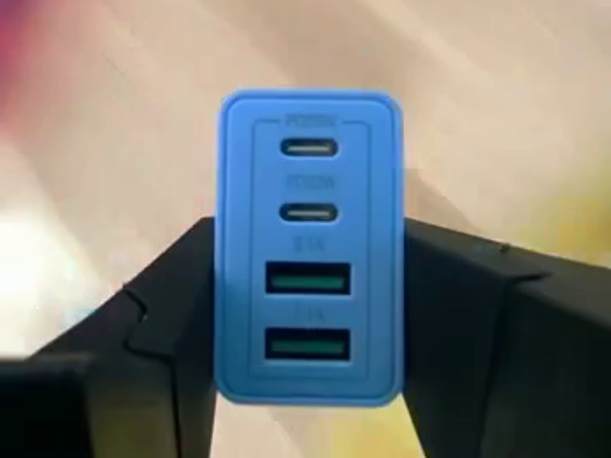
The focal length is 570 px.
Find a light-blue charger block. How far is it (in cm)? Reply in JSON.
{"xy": [311, 244], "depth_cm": 8.2}
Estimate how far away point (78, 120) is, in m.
0.420
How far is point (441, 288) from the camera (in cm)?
7.3
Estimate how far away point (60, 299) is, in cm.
40.9
